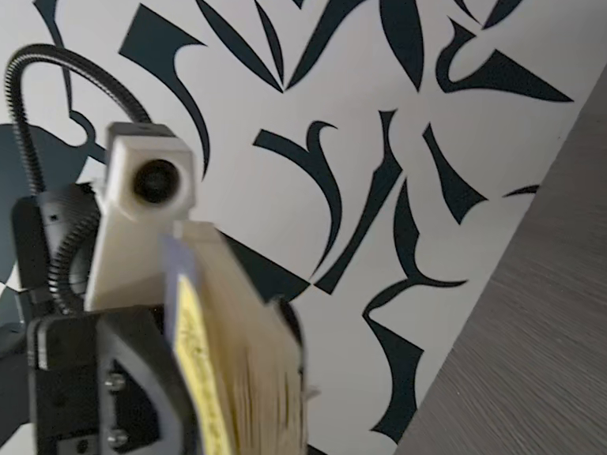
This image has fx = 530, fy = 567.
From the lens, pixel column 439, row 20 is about 605 millimeters away.
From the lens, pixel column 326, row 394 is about 652 millimeters away.
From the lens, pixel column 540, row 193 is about 558 millimeters away.
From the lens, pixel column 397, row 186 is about 626 millimeters away.
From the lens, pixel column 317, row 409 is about 653 millimeters away.
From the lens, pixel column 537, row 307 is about 476 millimeters away.
